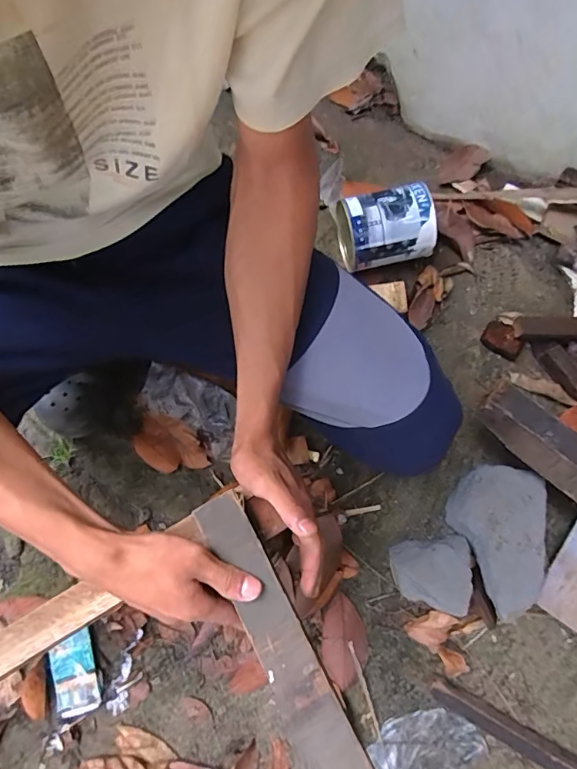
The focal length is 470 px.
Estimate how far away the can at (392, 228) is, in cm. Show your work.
Edge pixels: (337, 238), (436, 216)
Physical span: about 15.5 cm
Apparent span = sqrt((436 - 337)^2 + (238 - 216)^2) = 101 px
Distance from the camera = focal length * physical span / apparent span = 470 * 15.5 / 101 = 72.1 cm
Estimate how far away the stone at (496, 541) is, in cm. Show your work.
Edge pixels: (501, 465), (501, 620)
Physical span: about 21.0 cm
Apparent span = 620 - 465 = 155 px
Distance from the camera = focal length * physical span / apparent span = 470 * 21.0 / 155 = 63.7 cm
